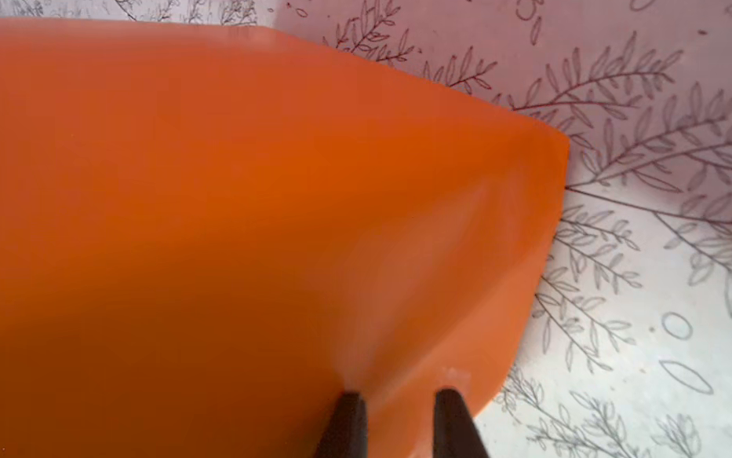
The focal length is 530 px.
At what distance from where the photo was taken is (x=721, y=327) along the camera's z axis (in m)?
0.12

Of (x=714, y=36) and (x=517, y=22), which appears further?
(x=517, y=22)

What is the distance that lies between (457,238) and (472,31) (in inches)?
2.57

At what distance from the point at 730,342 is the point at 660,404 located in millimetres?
24

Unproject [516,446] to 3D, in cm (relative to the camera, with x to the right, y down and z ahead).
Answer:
(4.6, 5.9, 17.1)

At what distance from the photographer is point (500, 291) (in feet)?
0.44

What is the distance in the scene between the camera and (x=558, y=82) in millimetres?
132

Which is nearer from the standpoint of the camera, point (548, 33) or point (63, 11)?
point (548, 33)

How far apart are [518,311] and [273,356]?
0.271ft

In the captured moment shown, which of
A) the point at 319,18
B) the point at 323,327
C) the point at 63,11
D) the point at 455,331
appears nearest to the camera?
the point at 323,327

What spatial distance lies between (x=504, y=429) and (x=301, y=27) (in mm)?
147

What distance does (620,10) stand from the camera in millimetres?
117

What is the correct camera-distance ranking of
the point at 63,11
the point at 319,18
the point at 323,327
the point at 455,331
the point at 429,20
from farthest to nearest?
the point at 63,11 > the point at 319,18 > the point at 429,20 > the point at 455,331 > the point at 323,327

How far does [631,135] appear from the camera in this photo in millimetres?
123

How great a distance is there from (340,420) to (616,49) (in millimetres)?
98

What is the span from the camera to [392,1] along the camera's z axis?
0.534 feet

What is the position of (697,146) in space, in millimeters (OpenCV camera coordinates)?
(75, -18, 114)

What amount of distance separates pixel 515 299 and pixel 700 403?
47 millimetres

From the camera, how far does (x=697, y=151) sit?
0.375ft

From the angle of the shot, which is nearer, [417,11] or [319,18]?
[417,11]

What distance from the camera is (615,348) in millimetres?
141

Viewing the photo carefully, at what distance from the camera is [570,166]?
13.6 cm

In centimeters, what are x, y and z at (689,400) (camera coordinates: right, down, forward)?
(7.8, 3.7, 13.1)
